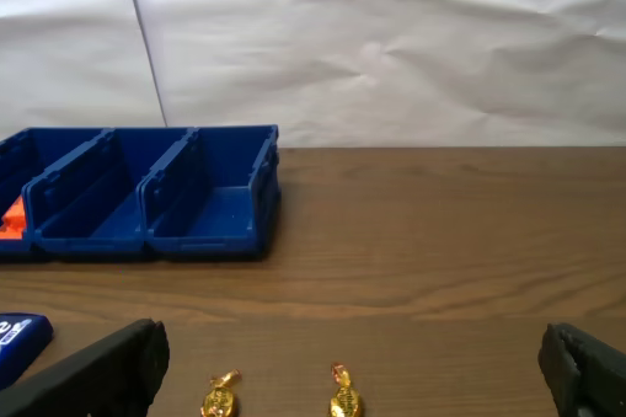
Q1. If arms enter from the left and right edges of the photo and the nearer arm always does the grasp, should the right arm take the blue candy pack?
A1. no

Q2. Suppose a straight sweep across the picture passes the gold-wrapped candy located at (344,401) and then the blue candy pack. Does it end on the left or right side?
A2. left

